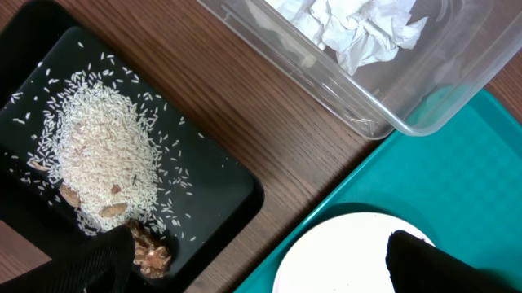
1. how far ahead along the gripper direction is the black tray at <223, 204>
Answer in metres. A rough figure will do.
0.16 metres
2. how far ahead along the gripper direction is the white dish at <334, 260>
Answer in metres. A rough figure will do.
0.14 metres
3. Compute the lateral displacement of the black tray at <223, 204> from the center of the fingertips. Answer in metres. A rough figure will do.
Left by 0.04 metres
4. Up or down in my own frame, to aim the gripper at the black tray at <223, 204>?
Down
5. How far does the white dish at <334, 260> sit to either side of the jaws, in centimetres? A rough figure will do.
Right by 8 centimetres
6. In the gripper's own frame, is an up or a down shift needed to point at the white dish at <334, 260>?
Down
